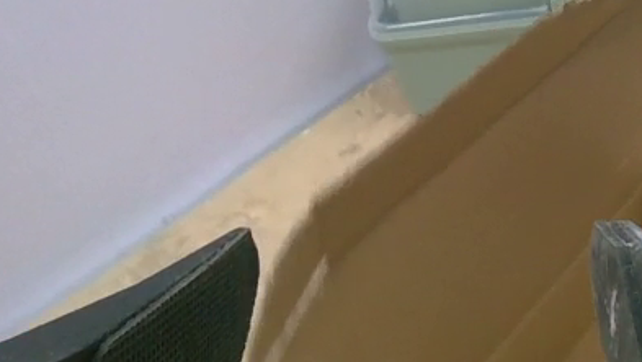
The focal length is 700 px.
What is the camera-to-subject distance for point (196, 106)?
0.721 m

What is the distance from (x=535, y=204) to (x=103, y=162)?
453 mm

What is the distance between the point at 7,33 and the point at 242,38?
204mm

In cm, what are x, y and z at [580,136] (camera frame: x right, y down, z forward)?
(13.5, -2.3, 35.0)

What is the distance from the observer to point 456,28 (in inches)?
23.78

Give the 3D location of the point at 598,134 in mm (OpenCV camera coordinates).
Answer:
(152, -25, 364)

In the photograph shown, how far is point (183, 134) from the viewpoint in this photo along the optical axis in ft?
2.376

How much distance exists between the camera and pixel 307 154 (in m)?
0.726

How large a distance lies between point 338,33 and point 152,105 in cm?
21.5

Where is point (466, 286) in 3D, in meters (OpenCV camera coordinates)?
(0.071, 0.052, 0.342)

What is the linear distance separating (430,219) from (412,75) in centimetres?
39.1

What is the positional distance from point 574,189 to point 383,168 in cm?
17.5

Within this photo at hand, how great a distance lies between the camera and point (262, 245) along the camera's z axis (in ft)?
2.122

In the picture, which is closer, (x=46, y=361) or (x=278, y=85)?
(x=46, y=361)

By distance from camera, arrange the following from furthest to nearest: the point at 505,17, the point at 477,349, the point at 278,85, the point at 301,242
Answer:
the point at 278,85 > the point at 505,17 > the point at 477,349 > the point at 301,242

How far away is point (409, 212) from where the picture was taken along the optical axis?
0.278 m

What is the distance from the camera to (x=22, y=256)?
680 millimetres

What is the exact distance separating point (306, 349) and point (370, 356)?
0.160 feet

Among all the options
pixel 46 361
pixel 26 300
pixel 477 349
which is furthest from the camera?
pixel 26 300

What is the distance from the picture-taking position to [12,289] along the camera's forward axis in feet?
2.249

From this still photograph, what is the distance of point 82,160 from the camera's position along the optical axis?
67.7cm

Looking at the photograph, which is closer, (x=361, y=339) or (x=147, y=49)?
(x=361, y=339)
